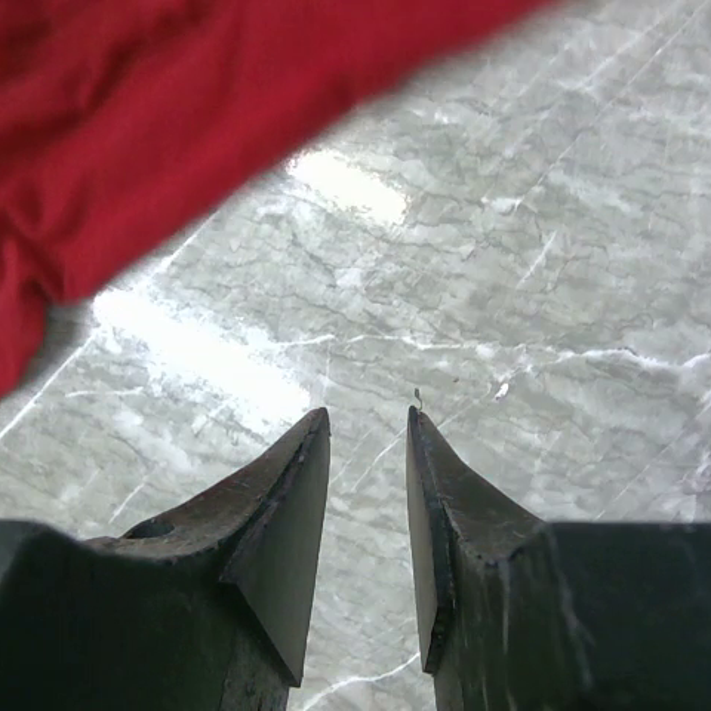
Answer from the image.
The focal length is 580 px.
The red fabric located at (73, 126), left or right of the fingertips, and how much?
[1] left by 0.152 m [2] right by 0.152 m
1
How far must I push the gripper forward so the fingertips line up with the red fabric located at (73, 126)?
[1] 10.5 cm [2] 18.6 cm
2
